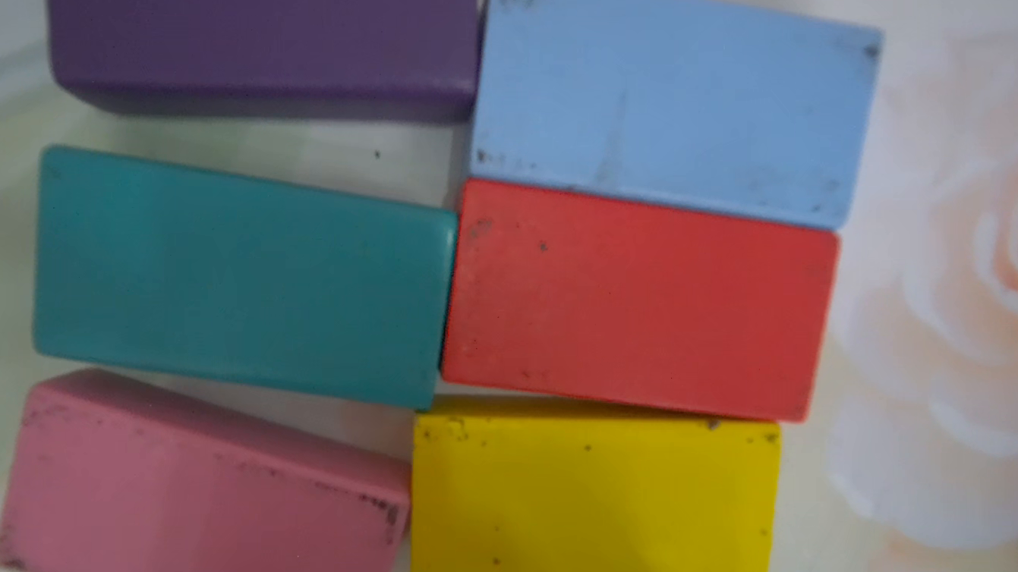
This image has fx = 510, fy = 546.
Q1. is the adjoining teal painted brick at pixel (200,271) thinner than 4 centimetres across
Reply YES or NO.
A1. YES.

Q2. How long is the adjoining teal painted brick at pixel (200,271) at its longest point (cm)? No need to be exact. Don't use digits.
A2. Six centimetres.

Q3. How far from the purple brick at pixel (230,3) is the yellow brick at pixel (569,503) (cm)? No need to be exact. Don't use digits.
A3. Nine centimetres.

